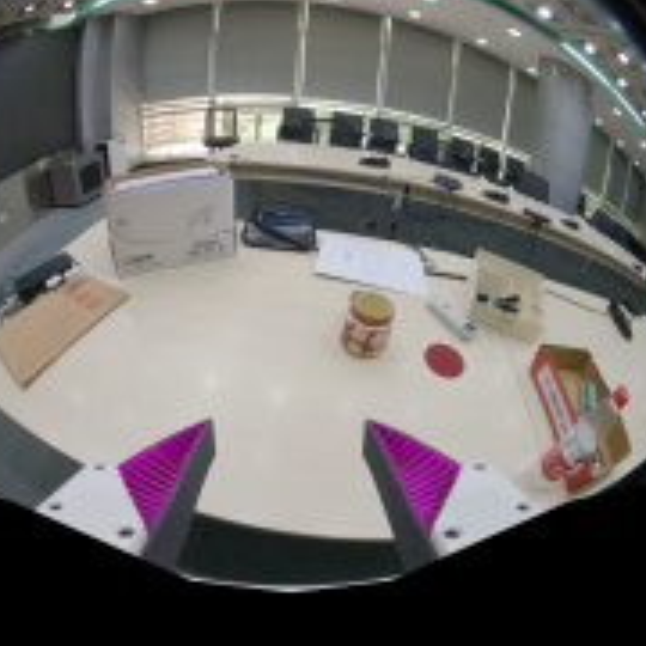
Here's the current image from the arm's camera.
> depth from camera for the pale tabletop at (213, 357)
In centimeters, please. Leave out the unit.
52.9
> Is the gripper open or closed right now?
Open
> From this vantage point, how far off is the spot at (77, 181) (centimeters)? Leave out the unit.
252.5
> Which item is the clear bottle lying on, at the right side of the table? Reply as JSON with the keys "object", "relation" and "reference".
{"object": "clear bottle", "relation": "on", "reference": "open cardboard box"}
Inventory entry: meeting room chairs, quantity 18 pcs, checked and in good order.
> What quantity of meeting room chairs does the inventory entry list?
18 pcs
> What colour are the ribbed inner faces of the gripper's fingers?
Purple-magenta
